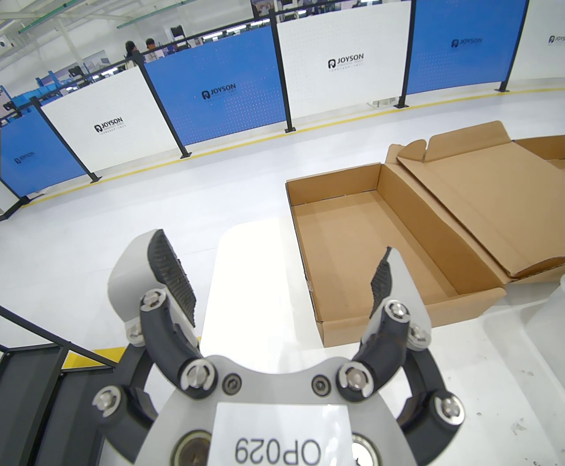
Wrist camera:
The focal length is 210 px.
What is the depth value of the spot at x=398, y=163?
(A) 0.44 m
(B) 1.52 m
(C) 1.00 m
(D) 0.66 m
(A) 0.44 m
Tell me how far into the scene the spot at x=141, y=72 sits, measured from the camera.
(A) 0.30 m
(B) 2.28 m
(C) 1.16 m
(D) 0.59 m
(B) 2.28 m
Give me the depth of the spot at x=73, y=224.
(A) 2.09 m
(B) 1.11 m
(A) 2.09 m
What's the depth to the spot at x=69, y=84?
(A) 2.34 m
(B) 1.67 m
(A) 2.34 m
quick q: the spot at x=325, y=129 under 1.9 m from the cam?
(A) Yes
(B) No
(B) No
Estimate how far the spot at x=325, y=129 lies from the spot at x=141, y=72 in the physical scene.
(A) 3.64 m
(B) 9.74 m
(C) 5.96 m
(D) 2.23 m
(D) 2.23 m
Need depth of the spot at x=461, y=372 from the camera.
(A) 0.44 m
(B) 0.22 m
(C) 0.62 m
(D) 0.31 m
(B) 0.22 m
Depth reading at the spot at x=278, y=84?
(A) 4.88 m
(B) 1.21 m
(C) 2.43 m
(C) 2.43 m
